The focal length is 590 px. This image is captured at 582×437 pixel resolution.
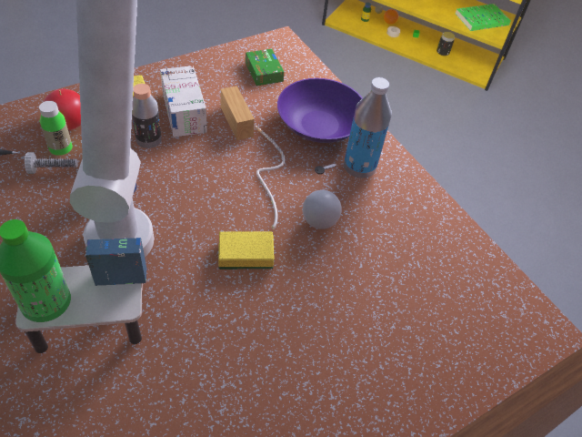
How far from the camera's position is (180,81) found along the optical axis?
1.198m

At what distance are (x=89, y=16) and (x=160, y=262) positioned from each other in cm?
45.9

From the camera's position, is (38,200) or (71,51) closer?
(38,200)

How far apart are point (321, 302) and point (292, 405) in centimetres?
18.1

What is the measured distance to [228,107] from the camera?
47.03 inches

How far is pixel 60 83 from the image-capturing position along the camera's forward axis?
8.443ft

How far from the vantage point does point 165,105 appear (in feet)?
4.091

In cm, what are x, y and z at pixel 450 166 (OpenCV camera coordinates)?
(66.4, -21.7, 245.6)

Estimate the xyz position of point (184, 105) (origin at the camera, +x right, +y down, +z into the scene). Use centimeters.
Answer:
(-20.6, -21.9, 115.6)

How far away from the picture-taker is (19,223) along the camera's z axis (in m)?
0.732

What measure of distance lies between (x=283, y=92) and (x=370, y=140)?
0.248 m

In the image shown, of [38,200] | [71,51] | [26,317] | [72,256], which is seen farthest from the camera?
[71,51]

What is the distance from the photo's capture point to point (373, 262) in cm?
103.8

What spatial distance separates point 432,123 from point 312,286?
5.911 ft

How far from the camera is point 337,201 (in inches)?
41.01

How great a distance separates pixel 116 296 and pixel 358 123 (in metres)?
0.511

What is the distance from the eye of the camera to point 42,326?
0.832 metres

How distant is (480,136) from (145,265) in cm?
204.8

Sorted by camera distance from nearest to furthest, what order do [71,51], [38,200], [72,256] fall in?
1. [72,256]
2. [38,200]
3. [71,51]

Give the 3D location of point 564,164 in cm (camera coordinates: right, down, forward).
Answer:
(117.1, -23.2, 252.1)

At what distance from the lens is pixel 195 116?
116.3 cm
